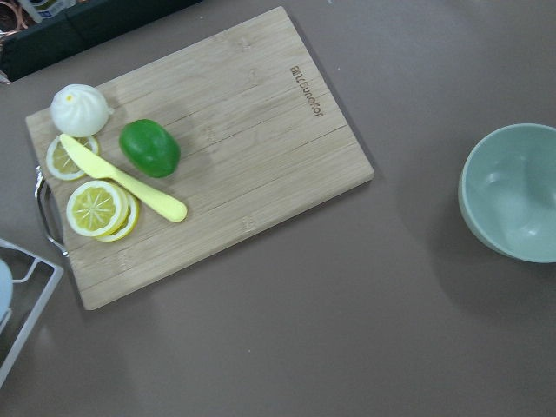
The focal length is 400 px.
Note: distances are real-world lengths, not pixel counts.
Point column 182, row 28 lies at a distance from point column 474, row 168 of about 38.2 centimetres.
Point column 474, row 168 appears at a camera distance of 42.1 centimetres.
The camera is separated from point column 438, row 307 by 41.0 centimetres.
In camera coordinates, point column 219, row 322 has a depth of 41.7 centimetres.
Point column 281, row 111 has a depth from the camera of 45.2 centimetres.
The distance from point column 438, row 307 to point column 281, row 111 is 26.5 centimetres.
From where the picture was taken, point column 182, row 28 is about 50.4 centimetres away.
